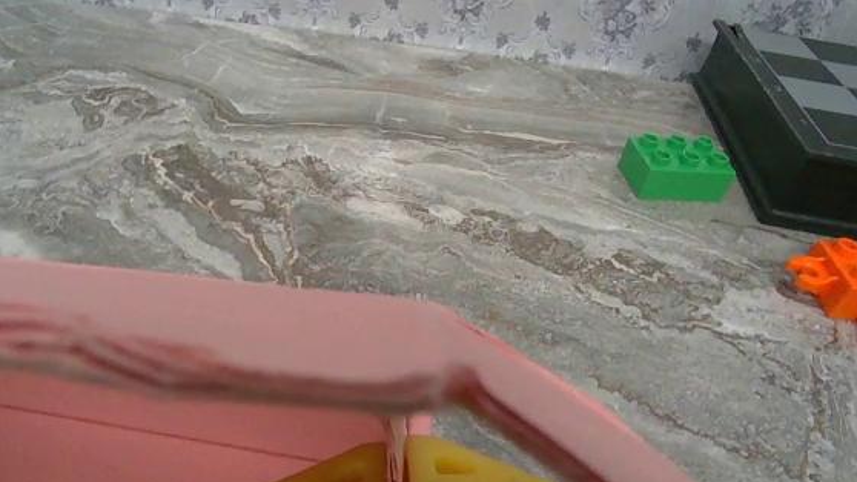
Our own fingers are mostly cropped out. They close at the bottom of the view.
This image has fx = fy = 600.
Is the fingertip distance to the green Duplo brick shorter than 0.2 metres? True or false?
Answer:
False.
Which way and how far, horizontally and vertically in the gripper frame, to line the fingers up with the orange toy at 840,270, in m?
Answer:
0.193 metres right / 0.048 metres down.
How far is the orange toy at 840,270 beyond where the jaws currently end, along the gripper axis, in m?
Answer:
0.158 metres.
